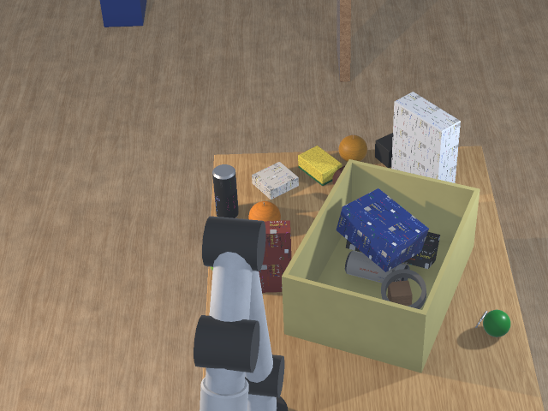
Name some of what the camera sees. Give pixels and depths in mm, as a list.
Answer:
- box [425,139]: 2609 mm

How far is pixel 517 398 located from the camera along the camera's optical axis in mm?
2224

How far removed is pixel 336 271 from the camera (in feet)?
8.22

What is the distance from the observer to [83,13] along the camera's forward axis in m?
4.75

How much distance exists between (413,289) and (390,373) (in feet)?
0.80

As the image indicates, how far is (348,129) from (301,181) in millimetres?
1358

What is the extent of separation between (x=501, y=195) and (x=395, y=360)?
1.61 m

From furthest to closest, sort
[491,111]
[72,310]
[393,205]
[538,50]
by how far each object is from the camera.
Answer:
[538,50] > [491,111] > [72,310] > [393,205]

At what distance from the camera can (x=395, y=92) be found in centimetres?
424.3

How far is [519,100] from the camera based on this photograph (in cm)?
417.4

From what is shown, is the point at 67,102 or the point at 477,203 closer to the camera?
the point at 477,203

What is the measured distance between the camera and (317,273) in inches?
97.26

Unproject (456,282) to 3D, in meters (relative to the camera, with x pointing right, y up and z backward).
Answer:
(0.395, -0.166, -2.443)

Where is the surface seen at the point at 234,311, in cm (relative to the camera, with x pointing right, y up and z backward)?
(-5.9, -15.8, -168.4)

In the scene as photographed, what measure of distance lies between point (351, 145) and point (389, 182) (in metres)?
0.26

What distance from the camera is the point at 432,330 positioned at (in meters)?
2.29

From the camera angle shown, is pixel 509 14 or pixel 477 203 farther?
pixel 509 14

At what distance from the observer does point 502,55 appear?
440.3 centimetres
